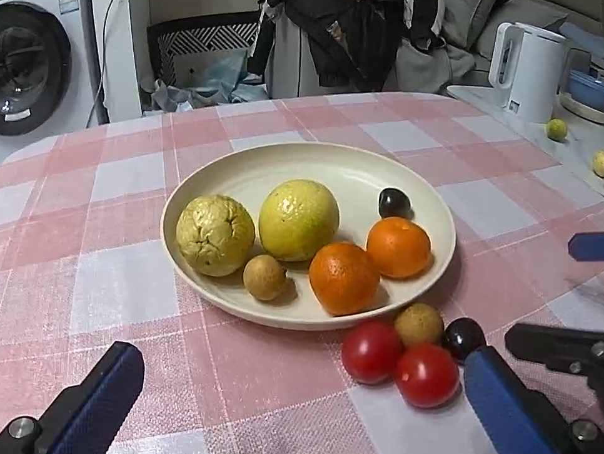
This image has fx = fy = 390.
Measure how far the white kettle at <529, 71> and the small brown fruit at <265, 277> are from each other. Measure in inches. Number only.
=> 33.0
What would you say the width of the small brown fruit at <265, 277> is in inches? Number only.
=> 0.9
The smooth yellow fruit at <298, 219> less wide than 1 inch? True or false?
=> false
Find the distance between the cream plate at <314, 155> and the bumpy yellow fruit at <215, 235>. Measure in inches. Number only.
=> 6.0
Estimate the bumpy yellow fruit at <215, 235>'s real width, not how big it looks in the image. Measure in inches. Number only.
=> 1.8
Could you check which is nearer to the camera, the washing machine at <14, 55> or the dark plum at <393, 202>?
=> dark plum
